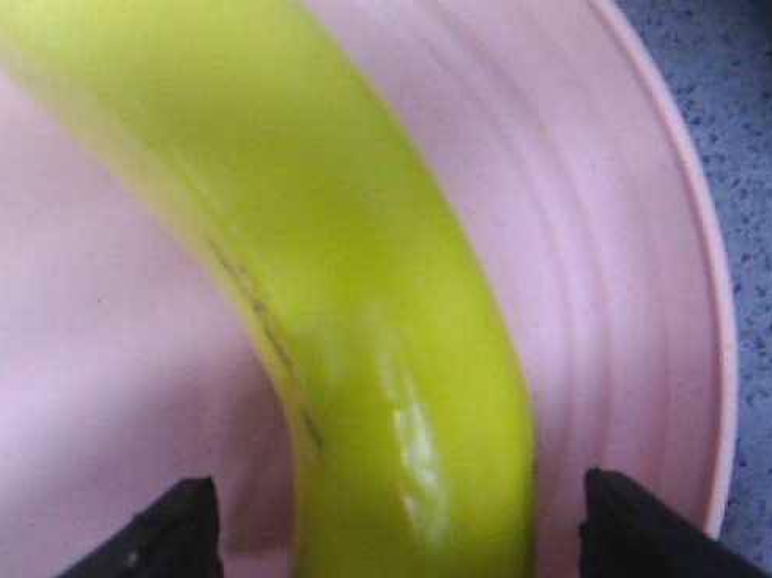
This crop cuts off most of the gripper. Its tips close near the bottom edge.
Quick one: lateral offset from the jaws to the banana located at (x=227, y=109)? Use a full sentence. Compared with the fingertips, the banana located at (x=227, y=109) sits off to the side by 0.8 in left.
